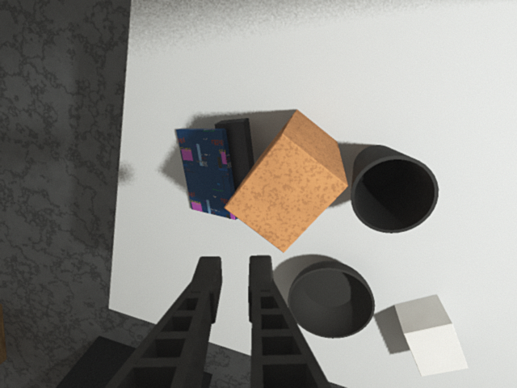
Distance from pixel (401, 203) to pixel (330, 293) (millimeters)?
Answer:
Approximately 160 millimeters
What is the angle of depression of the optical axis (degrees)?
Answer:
Approximately 67 degrees
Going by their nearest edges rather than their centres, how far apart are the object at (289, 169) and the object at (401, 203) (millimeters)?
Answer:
Approximately 17 millimeters
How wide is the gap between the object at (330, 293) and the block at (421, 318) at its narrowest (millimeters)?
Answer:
Approximately 36 millimeters
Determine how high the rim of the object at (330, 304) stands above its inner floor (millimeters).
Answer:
Approximately 36 millimeters
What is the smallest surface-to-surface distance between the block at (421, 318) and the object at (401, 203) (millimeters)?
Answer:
Approximately 147 millimeters
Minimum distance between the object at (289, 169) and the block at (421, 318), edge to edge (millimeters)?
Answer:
Approximately 195 millimeters
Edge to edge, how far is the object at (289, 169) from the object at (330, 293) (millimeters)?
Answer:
Approximately 84 millimeters
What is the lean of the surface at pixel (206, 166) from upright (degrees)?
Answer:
Approximately 61 degrees
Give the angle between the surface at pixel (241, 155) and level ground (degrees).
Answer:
Approximately 0 degrees
